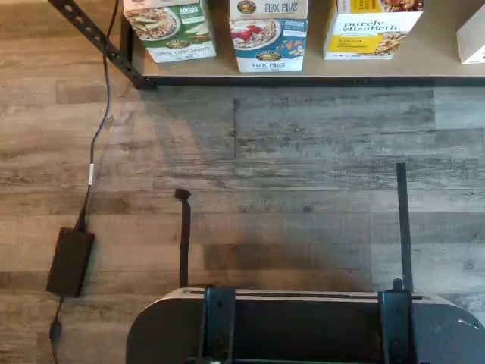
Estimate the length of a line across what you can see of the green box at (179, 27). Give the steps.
Physical size ~ 13.1 cm
Opposite edges: (135, 32), (210, 24)
Size in pixels = sqrt((210 - 135)**2 + (32 - 24)**2) = 75 px
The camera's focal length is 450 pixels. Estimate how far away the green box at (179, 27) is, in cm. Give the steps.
Distance = focal length * physical size / size in pixels = 450 * 13.1 / 75 = 78.6 cm
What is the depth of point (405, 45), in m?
0.910
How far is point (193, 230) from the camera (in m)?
0.985
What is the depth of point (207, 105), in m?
1.003
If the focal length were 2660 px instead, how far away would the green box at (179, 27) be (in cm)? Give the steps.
Distance = focal length * physical size / size in pixels = 2660 * 13.1 / 75 = 464.6 cm
